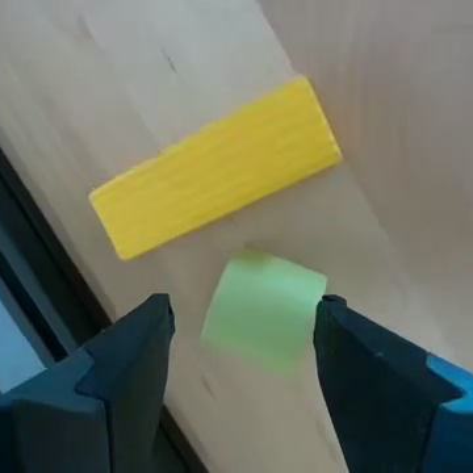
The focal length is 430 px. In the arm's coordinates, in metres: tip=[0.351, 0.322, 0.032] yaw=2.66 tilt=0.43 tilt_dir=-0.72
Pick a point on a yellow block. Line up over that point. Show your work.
Yellow block: at (217, 184)
Spot straight below the gripper: (266, 288)
Gap right in the picture ≈ -0.014 m
Gap up in the picture ≈ 0.031 m
Picture right, in the arm's axes = (cos(yaw), sin(yaw)) = (cos(2.66), sin(2.66)) = (-0.886, 0.463)
Picture up, in the arm's axes = (-sin(yaw), cos(yaw)) = (-0.463, -0.886)
Move = gap right × picture right + gap up × picture up = -0.014 × (-0.886, 0.463) + 0.031 × (-0.463, -0.886) = (-0.002, -0.034) m
New position = tip + move = (0.351, 0.322) + (-0.002, -0.034) = (0.349, 0.288) m
Length of the move = √((-0.002)² + (-0.034)²) = 0.034 m
Lined up before the move (within 0.02 m)? 0.034 ≥ 0.02, so no
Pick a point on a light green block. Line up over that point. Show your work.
Light green block: at (262, 314)
Spot straight below the gripper: (266, 288)
Gap right in the picture ≈ -0.002 m
Gap up in the picture ≈ -0.010 m
Picture right, in the arm's axes = (cos(yaw), sin(yaw)) = (cos(2.66), sin(2.66)) = (-0.886, 0.463)
Picture up, in the arm's axes = (-sin(yaw), cos(yaw)) = (-0.463, -0.886)
Move = gap right × picture right + gap up × picture up = -0.002 × (-0.886, 0.463) + (-0.010) × (-0.463, -0.886) = (0.006, 0.008) m
New position = tip + move = (0.351, 0.322) + (0.006, 0.008) = (0.357, 0.330) m
Length of the move = √(0.006² + 0.008²) = 0.010 m
Lined up before the move (within 0.02 m)? 0.010 < 0.02, so yes
